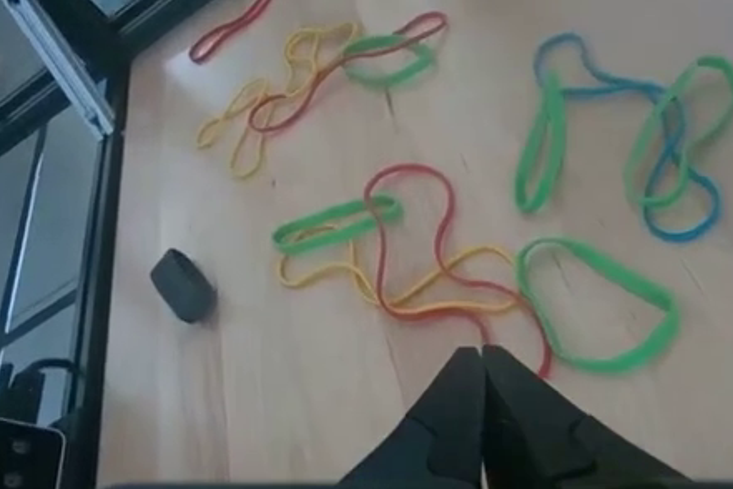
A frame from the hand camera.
The small black block at pixel x=186, y=290 is roughly 0.024 meters across.
Seen from the camera, the small black block at pixel x=186, y=290 lies at a depth of 0.304 meters.
